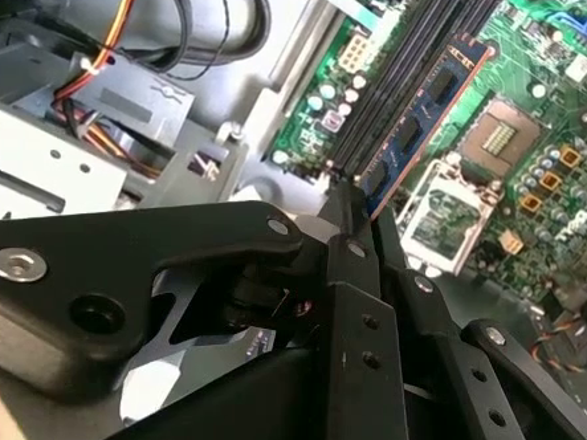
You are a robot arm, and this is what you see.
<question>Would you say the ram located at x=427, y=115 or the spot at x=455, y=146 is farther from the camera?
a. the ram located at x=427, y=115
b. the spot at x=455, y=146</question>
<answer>b. the spot at x=455, y=146</answer>
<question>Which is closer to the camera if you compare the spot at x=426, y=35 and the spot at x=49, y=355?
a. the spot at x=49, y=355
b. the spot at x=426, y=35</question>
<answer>a. the spot at x=49, y=355</answer>
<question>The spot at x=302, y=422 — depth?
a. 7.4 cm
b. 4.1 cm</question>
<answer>a. 7.4 cm</answer>
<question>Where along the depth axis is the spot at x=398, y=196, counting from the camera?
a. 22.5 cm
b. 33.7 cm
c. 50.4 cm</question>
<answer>b. 33.7 cm</answer>
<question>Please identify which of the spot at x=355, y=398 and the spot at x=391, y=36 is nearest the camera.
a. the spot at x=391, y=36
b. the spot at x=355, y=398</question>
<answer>b. the spot at x=355, y=398</answer>
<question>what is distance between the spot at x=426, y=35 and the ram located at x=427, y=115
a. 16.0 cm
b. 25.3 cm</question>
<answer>a. 16.0 cm</answer>
